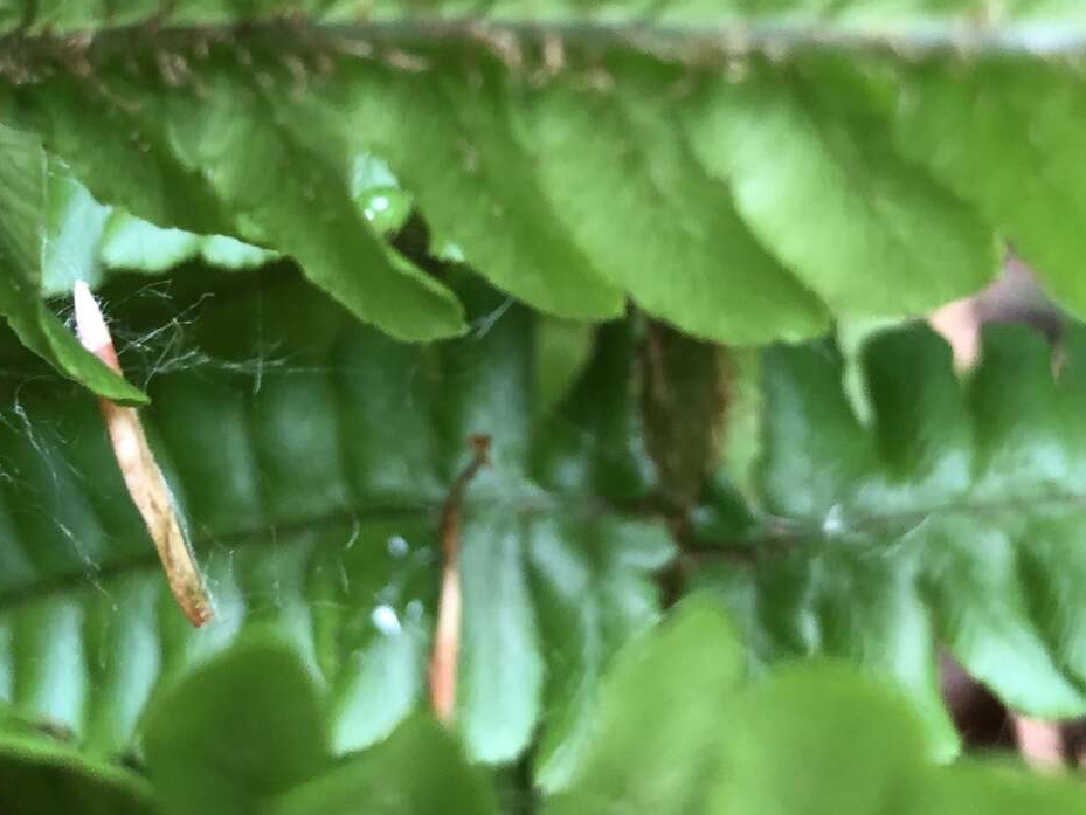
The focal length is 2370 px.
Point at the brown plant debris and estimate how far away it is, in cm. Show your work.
Position in the image: (143, 470)
Opposite edges: (76, 288), (198, 628)
Size in the image = √((198 - 76)² + (628 - 288)²) = 361 px
Actual size ≈ 1.9 cm
Distance from the camera = focal length · actual size / size in the image = 2370 · 1.9 / 361 = 12.5 cm
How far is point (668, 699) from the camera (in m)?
0.081
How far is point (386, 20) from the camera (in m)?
0.093
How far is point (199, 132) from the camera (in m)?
0.096
